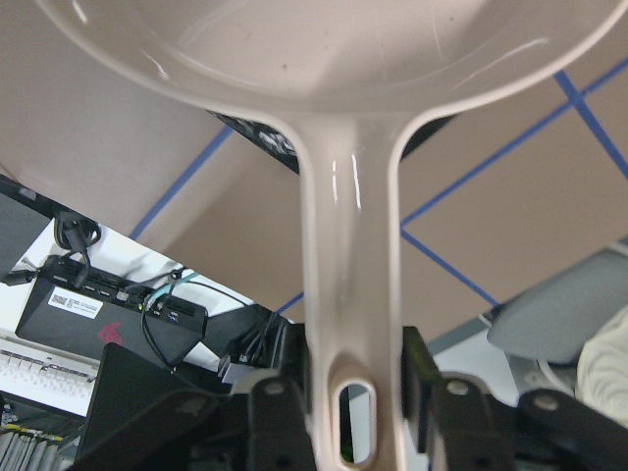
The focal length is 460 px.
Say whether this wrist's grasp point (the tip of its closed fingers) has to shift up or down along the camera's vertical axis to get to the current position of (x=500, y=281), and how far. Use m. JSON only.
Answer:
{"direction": "down", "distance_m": 0.029}

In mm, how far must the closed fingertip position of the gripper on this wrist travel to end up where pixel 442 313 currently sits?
589

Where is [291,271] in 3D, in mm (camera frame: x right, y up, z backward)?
(-42, -51, -635)

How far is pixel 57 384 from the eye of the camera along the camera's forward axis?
857mm

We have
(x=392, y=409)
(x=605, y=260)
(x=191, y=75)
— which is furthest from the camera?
(x=605, y=260)

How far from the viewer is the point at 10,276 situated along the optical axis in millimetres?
686

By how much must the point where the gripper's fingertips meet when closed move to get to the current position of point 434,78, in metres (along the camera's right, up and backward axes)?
(0.035, 0.104, -0.033)

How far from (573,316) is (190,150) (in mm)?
1270

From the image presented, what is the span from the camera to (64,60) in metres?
0.41

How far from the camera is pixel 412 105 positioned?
15.8cm

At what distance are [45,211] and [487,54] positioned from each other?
0.60 m

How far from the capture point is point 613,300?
1306 mm

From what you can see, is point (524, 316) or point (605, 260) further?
point (524, 316)

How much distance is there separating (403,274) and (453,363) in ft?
4.19

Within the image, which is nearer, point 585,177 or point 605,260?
point 585,177

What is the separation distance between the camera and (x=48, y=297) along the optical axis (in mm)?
690

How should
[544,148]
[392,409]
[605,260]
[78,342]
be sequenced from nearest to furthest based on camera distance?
[392,409]
[544,148]
[78,342]
[605,260]

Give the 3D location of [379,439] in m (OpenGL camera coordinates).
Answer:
(0.018, -0.065, -0.145)

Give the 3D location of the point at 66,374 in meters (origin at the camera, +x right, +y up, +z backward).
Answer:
(-0.470, -0.257, -0.840)

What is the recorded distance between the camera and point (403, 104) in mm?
163

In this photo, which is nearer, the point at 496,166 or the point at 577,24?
the point at 577,24

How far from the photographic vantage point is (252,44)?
0.19 metres

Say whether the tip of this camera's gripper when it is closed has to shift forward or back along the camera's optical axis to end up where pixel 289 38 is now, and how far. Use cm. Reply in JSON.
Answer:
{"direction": "forward", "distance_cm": 3.1}

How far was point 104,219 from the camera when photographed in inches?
21.77

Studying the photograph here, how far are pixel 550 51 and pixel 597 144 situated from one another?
1.374ft

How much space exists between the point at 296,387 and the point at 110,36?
133 mm

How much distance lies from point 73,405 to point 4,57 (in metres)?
0.73
